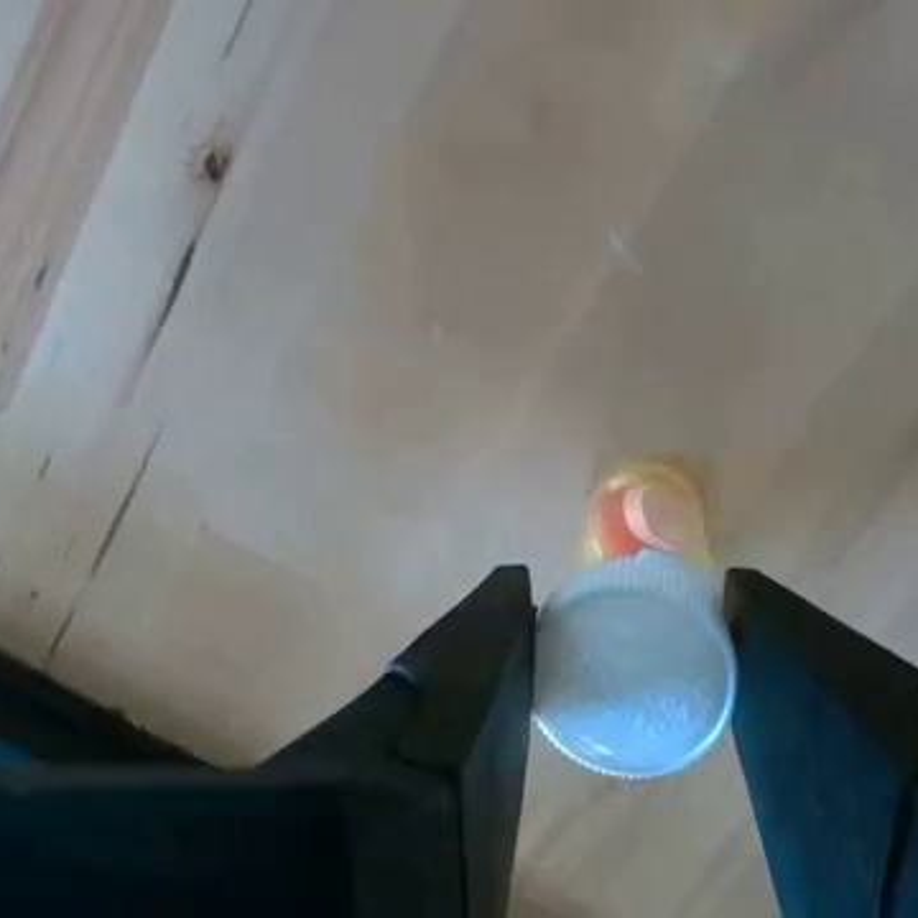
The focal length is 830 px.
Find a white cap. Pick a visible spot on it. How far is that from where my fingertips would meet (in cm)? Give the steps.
Where the fingertips would meet: at (643, 610), depth ≈ 11.0 cm
White cap: at (638, 659), depth ≈ 9.4 cm
Ahead = object depth − fingertip depth = 9.4 − 11.0 = -1.6 cm
Right of the fingertips ≈ -0.2 cm
Down from the fingertips ≈ 0.3 cm
Distance = √(ahead² + right² + down²) = √((-1.6)² + (-0.2)² + 0.3²) = 1.6 cm
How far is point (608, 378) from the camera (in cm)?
15.5
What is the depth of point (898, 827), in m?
0.062
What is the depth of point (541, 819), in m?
0.182
